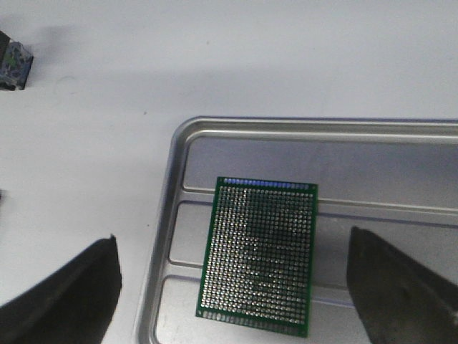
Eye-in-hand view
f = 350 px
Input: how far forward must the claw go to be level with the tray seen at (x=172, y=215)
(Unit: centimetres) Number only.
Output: 9.0
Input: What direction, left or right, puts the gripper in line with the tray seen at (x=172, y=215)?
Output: left
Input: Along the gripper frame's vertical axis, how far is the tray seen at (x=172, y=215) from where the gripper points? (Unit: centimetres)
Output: down by 3.2
